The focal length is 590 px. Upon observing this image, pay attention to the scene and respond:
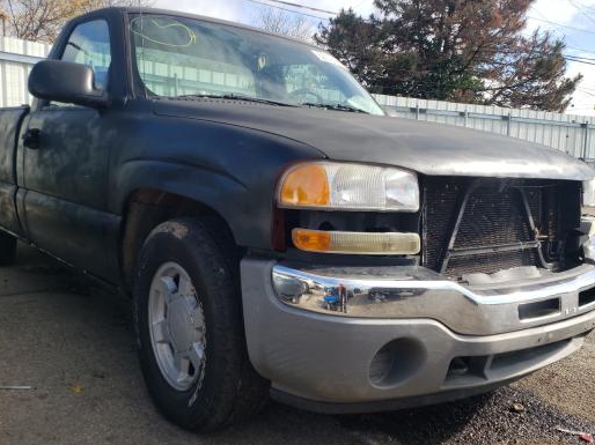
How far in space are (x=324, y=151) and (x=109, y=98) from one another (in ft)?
5.01

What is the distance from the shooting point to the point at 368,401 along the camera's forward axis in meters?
2.07

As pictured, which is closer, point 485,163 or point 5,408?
point 485,163

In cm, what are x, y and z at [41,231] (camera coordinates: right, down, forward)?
(-169, 6, 389)

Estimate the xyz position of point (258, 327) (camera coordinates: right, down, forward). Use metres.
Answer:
(-0.13, 0.37, 2.04)

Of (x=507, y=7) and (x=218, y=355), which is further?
(x=507, y=7)

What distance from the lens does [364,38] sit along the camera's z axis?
28.5 meters

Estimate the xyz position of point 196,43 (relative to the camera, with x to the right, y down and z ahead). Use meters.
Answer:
(-0.57, -1.01, 3.32)

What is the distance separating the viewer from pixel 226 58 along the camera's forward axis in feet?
11.1

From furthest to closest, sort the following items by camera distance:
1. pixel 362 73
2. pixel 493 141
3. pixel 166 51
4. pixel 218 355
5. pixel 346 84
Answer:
pixel 362 73, pixel 346 84, pixel 166 51, pixel 493 141, pixel 218 355

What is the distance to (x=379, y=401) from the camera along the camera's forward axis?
210cm

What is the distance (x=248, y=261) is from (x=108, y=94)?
1521 mm

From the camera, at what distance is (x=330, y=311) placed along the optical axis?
6.26ft

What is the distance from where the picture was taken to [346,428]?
2.67 meters

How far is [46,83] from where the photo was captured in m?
2.98

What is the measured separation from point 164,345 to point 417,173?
1398mm

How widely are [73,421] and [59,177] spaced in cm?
153

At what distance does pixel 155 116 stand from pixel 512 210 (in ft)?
5.55

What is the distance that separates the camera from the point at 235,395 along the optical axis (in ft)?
7.40

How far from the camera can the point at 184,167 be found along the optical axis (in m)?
2.45

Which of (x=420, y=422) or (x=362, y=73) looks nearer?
(x=420, y=422)

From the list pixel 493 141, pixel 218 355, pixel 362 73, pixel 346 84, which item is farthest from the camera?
pixel 362 73

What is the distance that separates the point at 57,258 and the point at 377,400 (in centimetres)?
261
